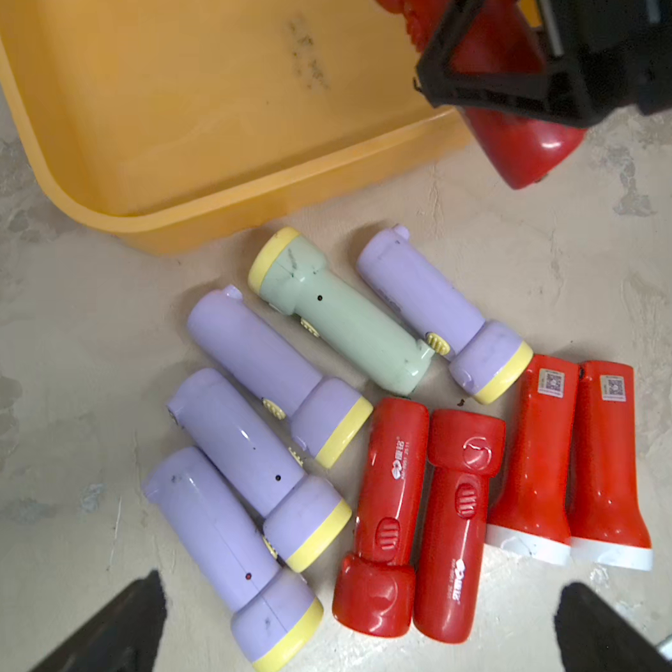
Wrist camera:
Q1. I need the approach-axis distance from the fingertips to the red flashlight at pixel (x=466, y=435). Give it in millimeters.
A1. About 138 mm.

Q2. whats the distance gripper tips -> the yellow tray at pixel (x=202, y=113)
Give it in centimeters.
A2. 32.3 cm away.

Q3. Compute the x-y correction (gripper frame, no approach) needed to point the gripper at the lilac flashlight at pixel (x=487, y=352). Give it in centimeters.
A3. Shift 7.2 cm right and 2.0 cm down.

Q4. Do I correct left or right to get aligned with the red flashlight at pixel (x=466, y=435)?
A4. right

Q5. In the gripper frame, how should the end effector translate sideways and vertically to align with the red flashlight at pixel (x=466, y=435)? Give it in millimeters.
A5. The gripper should go 57 mm right and 55 mm down.

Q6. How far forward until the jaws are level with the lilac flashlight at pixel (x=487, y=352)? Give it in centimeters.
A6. 16.6 cm ahead.

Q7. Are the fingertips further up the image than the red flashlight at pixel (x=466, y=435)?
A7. No.

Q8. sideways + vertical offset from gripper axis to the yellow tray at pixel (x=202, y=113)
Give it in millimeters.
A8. The alignment correction needed for the yellow tray at pixel (x=202, y=113) in the gripper's frame is 115 mm left and 99 mm up.

